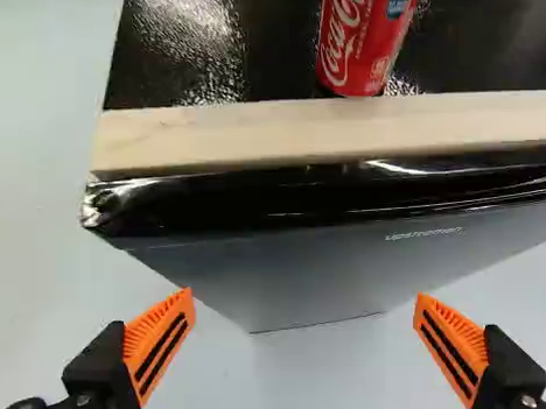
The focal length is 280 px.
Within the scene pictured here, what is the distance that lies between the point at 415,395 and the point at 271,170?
3.037 ft

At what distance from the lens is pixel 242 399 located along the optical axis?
0.731 m

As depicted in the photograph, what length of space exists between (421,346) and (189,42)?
985 mm

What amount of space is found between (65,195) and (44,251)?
21.8 cm

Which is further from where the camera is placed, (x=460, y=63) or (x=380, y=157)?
(x=460, y=63)

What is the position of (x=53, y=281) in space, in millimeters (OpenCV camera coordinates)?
(-685, 246, 930)

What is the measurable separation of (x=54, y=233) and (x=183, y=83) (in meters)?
1.037

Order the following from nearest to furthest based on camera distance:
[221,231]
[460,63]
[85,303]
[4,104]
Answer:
[221,231], [460,63], [85,303], [4,104]

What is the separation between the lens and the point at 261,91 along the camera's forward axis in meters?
0.241

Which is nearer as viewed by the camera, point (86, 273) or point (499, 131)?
point (499, 131)

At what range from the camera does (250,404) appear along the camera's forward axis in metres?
0.723

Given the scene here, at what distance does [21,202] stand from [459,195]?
1.361 m

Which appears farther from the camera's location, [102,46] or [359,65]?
[102,46]

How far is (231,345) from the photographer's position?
80.5 cm

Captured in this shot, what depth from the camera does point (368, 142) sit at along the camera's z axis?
20.7cm

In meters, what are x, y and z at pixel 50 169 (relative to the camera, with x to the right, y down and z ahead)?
(-0.828, -0.124, 1.166)

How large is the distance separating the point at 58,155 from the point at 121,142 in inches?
48.09

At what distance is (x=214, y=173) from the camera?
20.1 cm

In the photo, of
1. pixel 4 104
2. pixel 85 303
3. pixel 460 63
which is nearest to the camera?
pixel 460 63

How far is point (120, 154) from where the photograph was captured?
21.3 centimetres

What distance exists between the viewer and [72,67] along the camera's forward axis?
1.473m

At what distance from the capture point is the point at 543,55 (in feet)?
0.837

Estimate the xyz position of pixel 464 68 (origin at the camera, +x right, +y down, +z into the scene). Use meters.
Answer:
(0.174, -0.124, 0.248)
